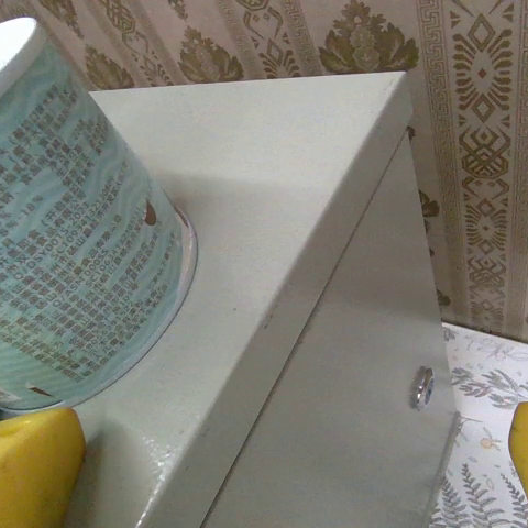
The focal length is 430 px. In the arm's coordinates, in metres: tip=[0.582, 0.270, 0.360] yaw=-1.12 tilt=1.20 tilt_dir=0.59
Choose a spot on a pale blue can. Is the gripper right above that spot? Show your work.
Pale blue can: pixel (58, 242)
Spot straight below the gripper: (297, 427)
Gap right in the picture: about -0.032 m
Gap up in the picture: about 0.023 m
Picture right, in the arm's axes = (cos(yaw), sin(yaw)) = (cos(-1.12), sin(-1.12)) = (0.436, -0.900)
Picture up, in the arm's axes = (-sin(yaw), cos(yaw)) = (0.900, 0.436)
Move = gap right * picture right + gap up * picture up = -0.032 * (0.436, -0.900) + 0.023 * (0.900, 0.436) = (0.007, 0.039) m
Target = tip + move = (0.582, 0.270) + (0.007, 0.039) = (0.589, 0.309) m
Distance to move = sqrt(0.007^2 + 0.039^2) = 0.040 m
Lined up (within 0.02 m)? 0.040 >= 0.02, so no
